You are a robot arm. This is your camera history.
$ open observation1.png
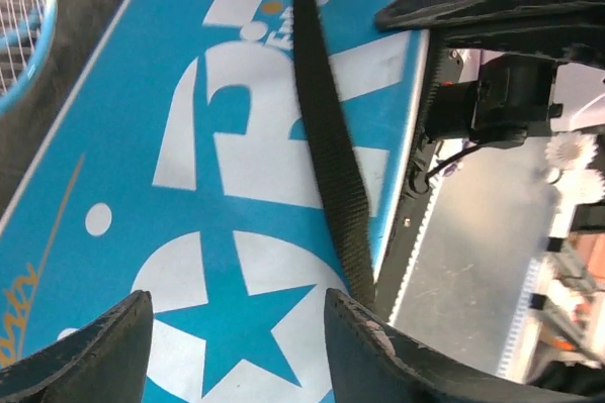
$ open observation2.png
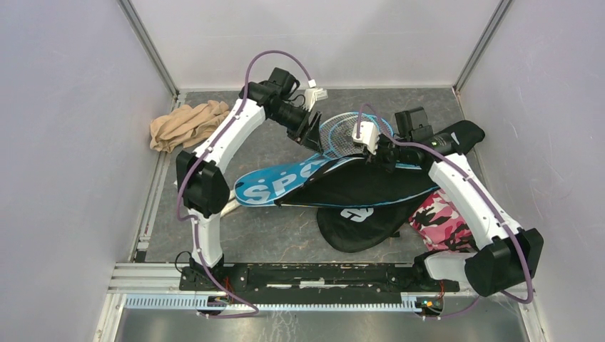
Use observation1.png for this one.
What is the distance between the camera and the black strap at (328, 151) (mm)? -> approx. 178mm
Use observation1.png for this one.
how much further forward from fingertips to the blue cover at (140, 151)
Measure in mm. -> approx. 89mm
